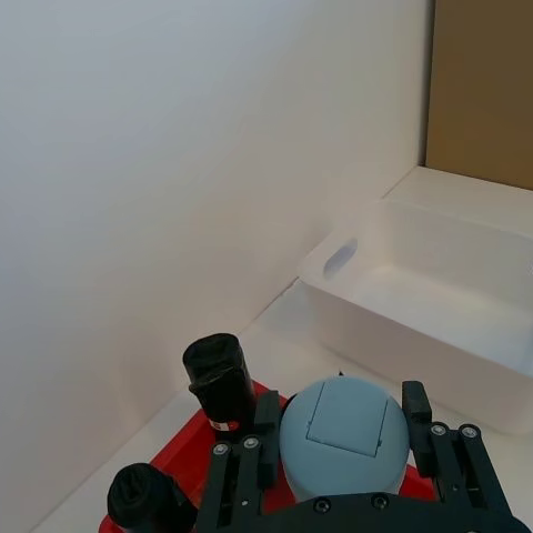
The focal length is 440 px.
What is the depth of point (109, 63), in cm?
35.3
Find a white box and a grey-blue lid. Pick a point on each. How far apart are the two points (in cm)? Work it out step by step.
White box: at (424, 294), depth ≈ 61.9 cm
Grey-blue lid: at (342, 428), depth ≈ 16.8 cm
Gap in the image plane ≈ 13.6 cm
Depth gap = 61.9 - 16.8 = 45.1 cm
Total distance = √(gap in the image plane² + depth gap²) = √(13.6² + 45.1²) = 47.1 cm
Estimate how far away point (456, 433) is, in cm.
15.7
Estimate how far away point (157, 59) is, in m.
0.385
